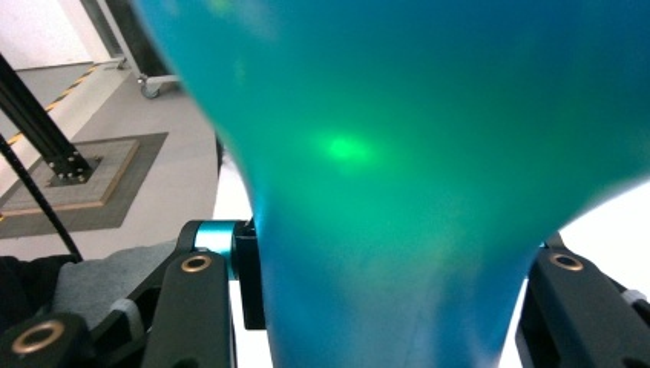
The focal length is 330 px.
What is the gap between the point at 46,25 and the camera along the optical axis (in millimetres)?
2698

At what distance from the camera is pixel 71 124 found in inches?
81.97

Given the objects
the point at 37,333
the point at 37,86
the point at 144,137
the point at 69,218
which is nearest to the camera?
the point at 37,333

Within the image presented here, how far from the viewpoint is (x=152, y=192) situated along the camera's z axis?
1525mm

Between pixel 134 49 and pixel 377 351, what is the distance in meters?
2.228

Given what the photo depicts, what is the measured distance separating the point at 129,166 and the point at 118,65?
158.8cm

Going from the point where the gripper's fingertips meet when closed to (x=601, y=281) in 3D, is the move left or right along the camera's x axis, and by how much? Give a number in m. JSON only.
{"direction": "right", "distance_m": 0.046}

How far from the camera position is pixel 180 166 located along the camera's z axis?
164.7 cm

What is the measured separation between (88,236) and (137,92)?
4.390 ft

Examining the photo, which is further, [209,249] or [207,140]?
[207,140]

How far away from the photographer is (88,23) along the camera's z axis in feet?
8.664

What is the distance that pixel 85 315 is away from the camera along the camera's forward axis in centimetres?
28.9

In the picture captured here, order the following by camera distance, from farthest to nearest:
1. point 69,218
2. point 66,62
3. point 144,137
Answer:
point 66,62
point 144,137
point 69,218

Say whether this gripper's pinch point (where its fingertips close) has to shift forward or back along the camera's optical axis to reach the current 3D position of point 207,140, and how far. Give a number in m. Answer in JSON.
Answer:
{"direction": "forward", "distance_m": 1.684}

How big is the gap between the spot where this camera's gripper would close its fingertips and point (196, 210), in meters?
1.407

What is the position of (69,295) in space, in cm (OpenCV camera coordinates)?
(-23.4, 10.2, 30.3)

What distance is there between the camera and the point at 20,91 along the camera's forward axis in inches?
56.04

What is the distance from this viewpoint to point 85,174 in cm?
167.7

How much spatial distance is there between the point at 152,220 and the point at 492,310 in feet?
5.026

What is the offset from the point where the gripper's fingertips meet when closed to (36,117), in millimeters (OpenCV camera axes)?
(-1304, -304, 1372)

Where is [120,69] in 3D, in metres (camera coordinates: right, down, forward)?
(-1.660, -0.925, 2.688)

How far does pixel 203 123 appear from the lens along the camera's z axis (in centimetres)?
192.5

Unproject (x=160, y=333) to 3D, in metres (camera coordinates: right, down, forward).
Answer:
(-0.026, 0.024, 0.053)

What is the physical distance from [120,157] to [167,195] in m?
0.500

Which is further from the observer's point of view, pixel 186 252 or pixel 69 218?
pixel 69 218

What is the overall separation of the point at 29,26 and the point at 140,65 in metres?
1.664

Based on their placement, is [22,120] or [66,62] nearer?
[22,120]
